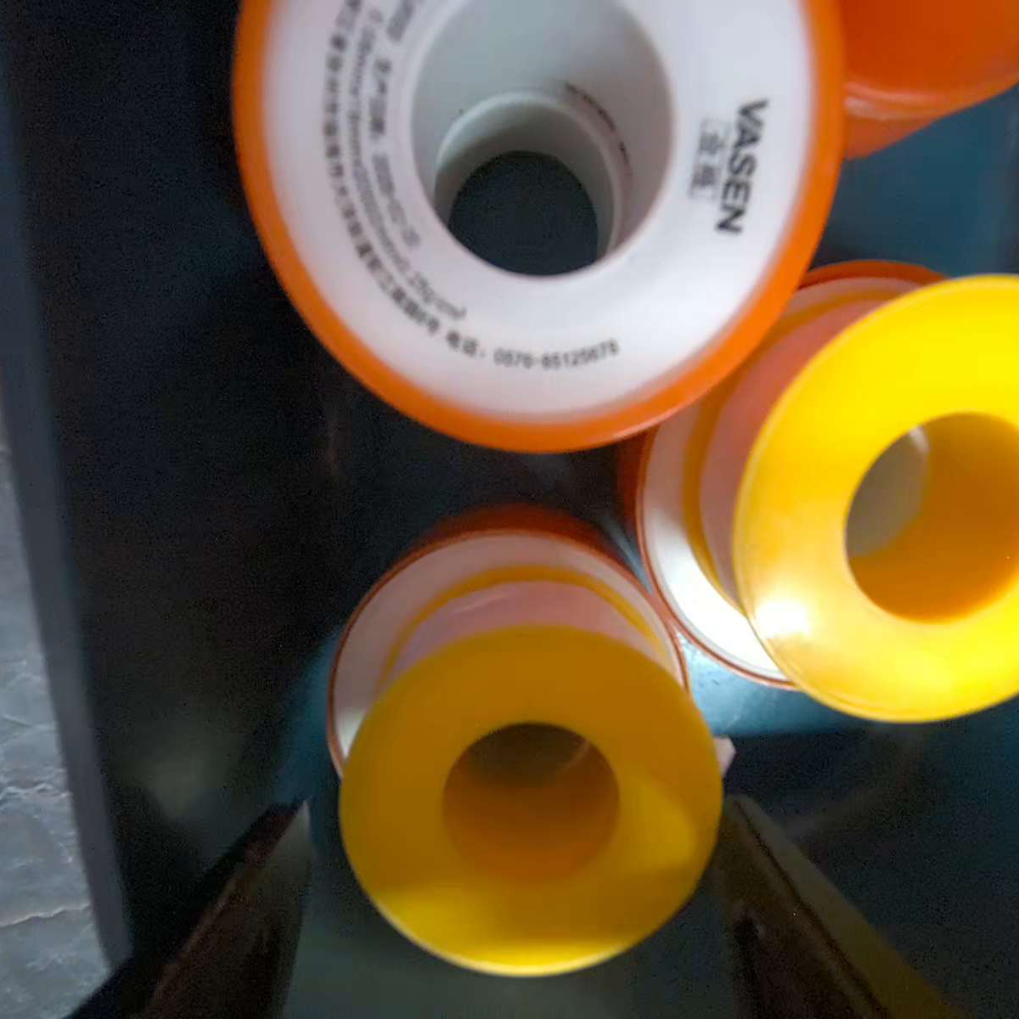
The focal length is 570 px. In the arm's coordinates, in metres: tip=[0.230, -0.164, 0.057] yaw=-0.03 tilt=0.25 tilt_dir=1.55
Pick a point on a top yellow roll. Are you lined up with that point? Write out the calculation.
Top yellow roll: at (530, 916)
Spot straight below the gripper: (510, 829)
Error right in the picture ≈ 0.002 m
Error up in the picture ≈ -0.010 m
Picture right, in the arm's axes = (cos(yaw), sin(yaw)) = (cos(-0.03), sin(-0.03)) = (1.000, -0.030)
Picture up, in the arm's axes = (-sin(yaw), cos(yaw)) = (0.030, 1.000)
Move = error right * picture right + error up * picture up = 0.002 * (1.000, -0.030) + (-0.010) * (0.030, 1.000) = (0.002, -0.010) m
Goal = tip + move = (0.230, -0.164) + (0.002, -0.010) = (0.232, -0.174) m
Length of the move = sqrt(0.002^2 + (-0.010)^2) = 0.010 m
Lined up (within 0.02 m)? 0.010 < 0.02, so yes
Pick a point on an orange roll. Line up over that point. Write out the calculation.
Orange roll: at (537, 369)
Spot straight below the gripper: (510, 829)
Error right in the picture ≈ 0.003 m
Error up in the picture ≈ 0.069 m
Picture right, in the arm's axes = (cos(yaw), sin(yaw)) = (cos(-0.03), sin(-0.03)) = (1.000, -0.030)
Picture up, in the arm's axes = (-sin(yaw), cos(yaw)) = (0.030, 1.000)
Move = error right * picture right + error up * picture up = 0.003 * (1.000, -0.030) + 0.069 * (0.030, 1.000) = (0.005, 0.069) m
Goal = tip + move = (0.230, -0.164) + (0.005, 0.069) = (0.235, -0.095) m
Length of the move = sqrt(0.005^2 + 0.069^2) = 0.069 m
Lined up already (within 0.02 m)? 0.069 >= 0.02, so no
